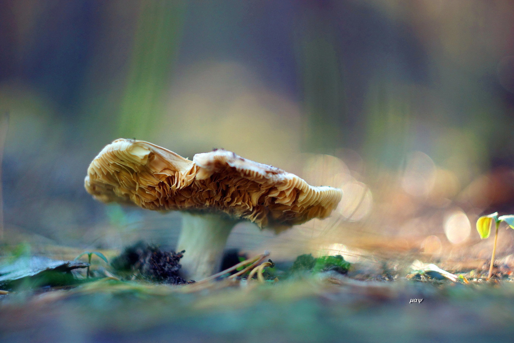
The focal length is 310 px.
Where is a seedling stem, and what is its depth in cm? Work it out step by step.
Position in the image: (493, 251)
Edge pixels: (488, 280), (498, 221)
Apparent size = sqrt((498 - 488)**2 + (280 - 221)**2) = 60 px
Physical size ~ 1.8 cm
Depth = focal length * physical size / apparent size = 310 * 1.8 / 60 = 9.3 cm
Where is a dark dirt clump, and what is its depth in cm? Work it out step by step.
Position in the image: (151, 263)
Edge pixels: (114, 258), (194, 282)
Apparent size = sqrt((194 - 114)**2 + (282 - 258)**2) = 84 px
Physical size ~ 2.7 cm
Depth = focal length * physical size / apparent size = 310 * 2.7 / 84 = 10.0 cm
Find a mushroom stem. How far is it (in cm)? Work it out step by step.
Position in the image: (203, 243)
Edge pixels: (191, 279), (212, 213)
Apparent size = sqrt((212 - 191)**2 + (279 - 213)**2) = 69 px
Physical size ~ 2.7 cm
Depth = focal length * physical size / apparent size = 310 * 2.7 / 69 = 12.1 cm
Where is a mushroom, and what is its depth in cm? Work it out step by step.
Position in the image: (205, 194)
Edge pixels: (88, 175), (329, 214)
Apparent size = sqrt((329 - 88)**2 + (214 - 175)**2) = 244 px
Physical size ~ 7.9 cm
Depth = focal length * physical size / apparent size = 310 * 7.9 / 244 = 10.0 cm
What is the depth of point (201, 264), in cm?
11.6
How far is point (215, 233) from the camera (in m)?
0.120
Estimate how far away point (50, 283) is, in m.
0.089
